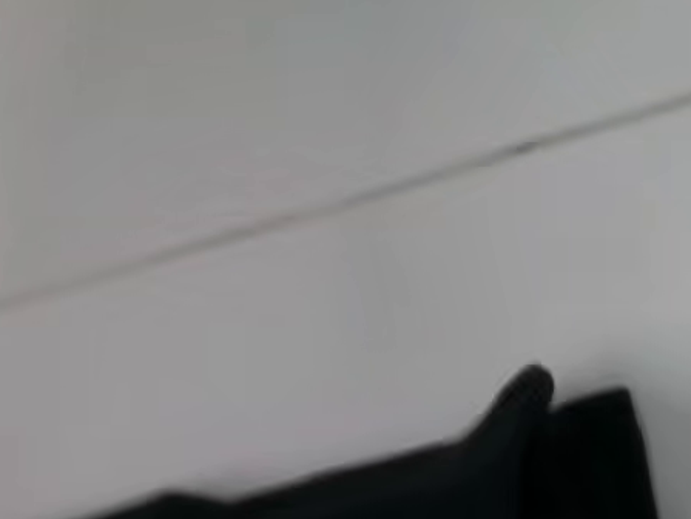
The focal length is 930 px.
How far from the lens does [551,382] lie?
279 mm

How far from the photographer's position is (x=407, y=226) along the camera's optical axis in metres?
0.353

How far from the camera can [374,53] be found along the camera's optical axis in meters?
0.422

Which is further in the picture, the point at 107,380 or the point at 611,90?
the point at 107,380

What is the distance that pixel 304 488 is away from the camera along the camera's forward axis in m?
0.311

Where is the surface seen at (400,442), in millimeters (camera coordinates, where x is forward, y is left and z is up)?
(302, -18, -60)

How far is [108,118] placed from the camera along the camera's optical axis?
1.754ft

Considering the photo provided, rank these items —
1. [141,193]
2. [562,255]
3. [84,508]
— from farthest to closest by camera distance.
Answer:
1. [141,193]
2. [84,508]
3. [562,255]

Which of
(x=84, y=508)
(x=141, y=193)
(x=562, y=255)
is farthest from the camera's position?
(x=141, y=193)

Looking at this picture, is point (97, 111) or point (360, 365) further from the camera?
point (97, 111)

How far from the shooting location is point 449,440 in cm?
29.1

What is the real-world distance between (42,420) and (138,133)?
6.52 inches

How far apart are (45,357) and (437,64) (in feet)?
0.747

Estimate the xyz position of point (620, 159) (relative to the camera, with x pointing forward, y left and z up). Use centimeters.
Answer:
(31.2, -9.1, 3.3)

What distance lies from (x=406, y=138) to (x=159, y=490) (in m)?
0.169

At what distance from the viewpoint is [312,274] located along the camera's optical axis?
14.58 inches

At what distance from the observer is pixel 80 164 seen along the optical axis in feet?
1.721

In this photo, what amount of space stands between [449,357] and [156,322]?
156 millimetres

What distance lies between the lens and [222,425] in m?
0.354

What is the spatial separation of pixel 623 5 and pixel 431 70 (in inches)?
3.20

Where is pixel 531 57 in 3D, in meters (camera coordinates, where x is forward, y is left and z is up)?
(0.362, -0.071, 0.077)

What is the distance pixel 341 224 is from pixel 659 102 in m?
0.128
